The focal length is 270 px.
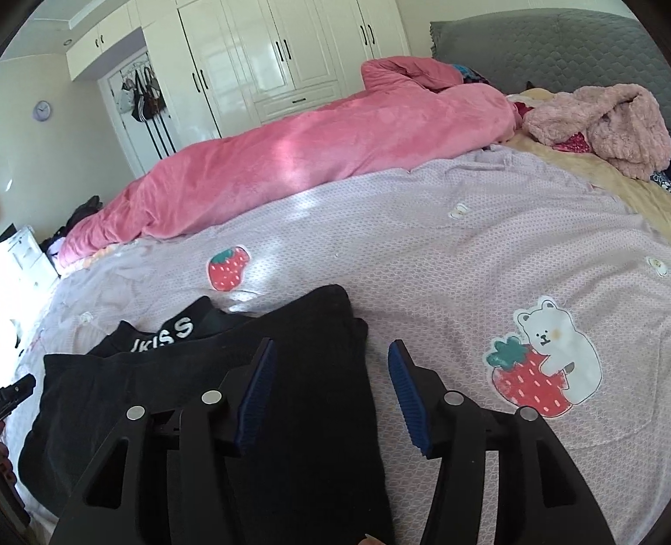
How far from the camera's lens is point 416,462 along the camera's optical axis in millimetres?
114

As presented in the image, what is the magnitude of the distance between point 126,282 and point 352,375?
16.18 inches

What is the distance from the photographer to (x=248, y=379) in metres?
0.086

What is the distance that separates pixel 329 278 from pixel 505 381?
0.166 metres

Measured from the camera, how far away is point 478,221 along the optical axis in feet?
0.847

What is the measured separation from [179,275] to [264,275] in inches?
5.57

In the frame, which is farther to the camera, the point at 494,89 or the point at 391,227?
the point at 494,89

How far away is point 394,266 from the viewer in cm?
22.5

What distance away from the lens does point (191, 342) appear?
20.5cm

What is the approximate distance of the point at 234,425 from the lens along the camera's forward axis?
6.5cm

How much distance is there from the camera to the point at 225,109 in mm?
1977

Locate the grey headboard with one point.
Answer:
[554,44]

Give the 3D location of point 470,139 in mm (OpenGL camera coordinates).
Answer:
(239, 236, -390)

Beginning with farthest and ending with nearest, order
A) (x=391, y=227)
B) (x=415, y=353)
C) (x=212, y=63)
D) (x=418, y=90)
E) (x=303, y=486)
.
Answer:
(x=212, y=63) → (x=418, y=90) → (x=391, y=227) → (x=415, y=353) → (x=303, y=486)

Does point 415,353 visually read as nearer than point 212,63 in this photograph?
Yes

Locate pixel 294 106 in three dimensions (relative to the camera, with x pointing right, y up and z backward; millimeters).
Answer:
(-371, 1528, -2108)

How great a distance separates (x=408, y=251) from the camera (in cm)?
23.9

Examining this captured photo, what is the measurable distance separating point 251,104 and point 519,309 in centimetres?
258.1
